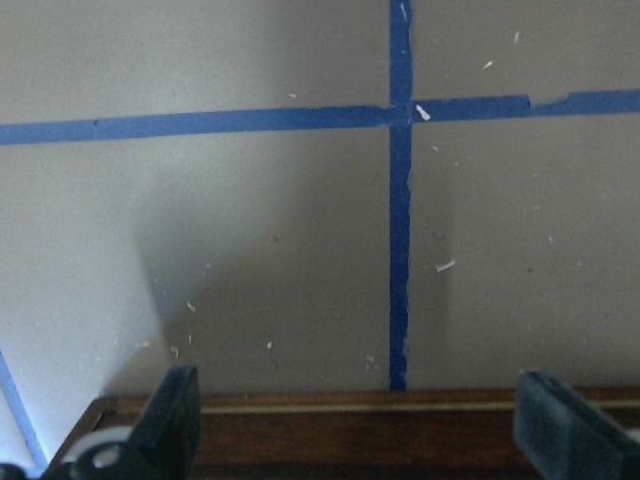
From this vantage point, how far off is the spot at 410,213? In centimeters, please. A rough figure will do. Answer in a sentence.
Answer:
In camera coordinates, the spot at 410,213 has a depth of 25 centimeters.
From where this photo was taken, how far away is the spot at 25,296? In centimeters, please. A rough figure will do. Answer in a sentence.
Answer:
From the viewpoint of this photo, the spot at 25,296 is 30 centimeters away.
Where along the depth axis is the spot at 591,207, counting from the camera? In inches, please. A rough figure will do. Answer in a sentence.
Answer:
The spot at 591,207 appears at a camera distance of 10 inches.
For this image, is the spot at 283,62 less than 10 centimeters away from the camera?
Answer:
no
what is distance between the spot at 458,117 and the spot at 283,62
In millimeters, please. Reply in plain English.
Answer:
Straight-line distance, the spot at 458,117 to the spot at 283,62: 80 millimeters.
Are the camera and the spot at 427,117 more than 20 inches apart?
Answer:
no
